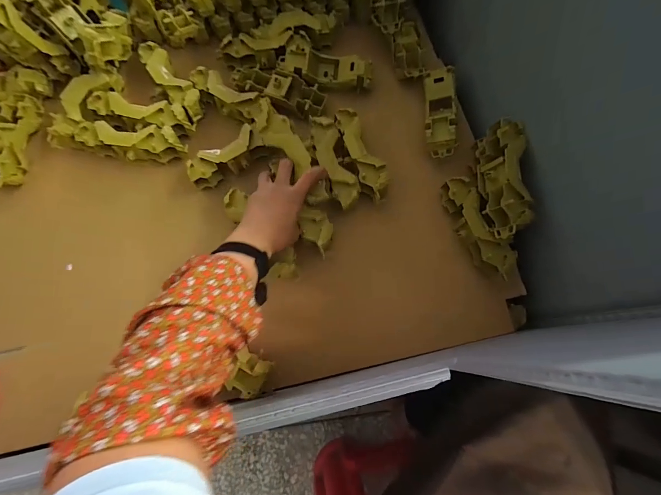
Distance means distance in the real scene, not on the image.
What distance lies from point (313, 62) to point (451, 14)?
1.041 feet

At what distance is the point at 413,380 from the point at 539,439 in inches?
6.79

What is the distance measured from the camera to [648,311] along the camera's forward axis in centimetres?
36.0

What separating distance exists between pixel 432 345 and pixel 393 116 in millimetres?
433

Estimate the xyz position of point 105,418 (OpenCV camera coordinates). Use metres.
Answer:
(-0.146, 0.112, 0.222)

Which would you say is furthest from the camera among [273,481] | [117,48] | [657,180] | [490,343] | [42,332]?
[273,481]

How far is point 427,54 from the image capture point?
653mm

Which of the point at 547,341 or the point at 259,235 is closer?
the point at 259,235

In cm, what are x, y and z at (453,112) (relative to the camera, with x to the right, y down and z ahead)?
(20.9, -22.9, 57.9)

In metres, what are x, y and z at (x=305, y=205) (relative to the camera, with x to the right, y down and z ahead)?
(-0.039, -0.065, 0.531)

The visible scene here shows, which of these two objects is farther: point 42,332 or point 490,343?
point 42,332

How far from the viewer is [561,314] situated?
478mm

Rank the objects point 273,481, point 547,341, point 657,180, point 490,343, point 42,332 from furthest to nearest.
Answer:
point 273,481 > point 42,332 > point 490,343 > point 547,341 > point 657,180

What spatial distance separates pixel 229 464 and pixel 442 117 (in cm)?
95.2

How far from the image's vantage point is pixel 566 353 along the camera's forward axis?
44.4 centimetres

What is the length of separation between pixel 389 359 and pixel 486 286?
0.694ft

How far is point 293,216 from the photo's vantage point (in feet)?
1.56

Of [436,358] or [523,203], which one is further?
[436,358]

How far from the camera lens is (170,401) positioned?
23.0cm

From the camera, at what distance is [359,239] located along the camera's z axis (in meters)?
0.67

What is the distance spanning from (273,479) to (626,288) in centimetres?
88.5

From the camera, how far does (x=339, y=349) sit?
0.64 metres

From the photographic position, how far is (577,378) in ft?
0.67
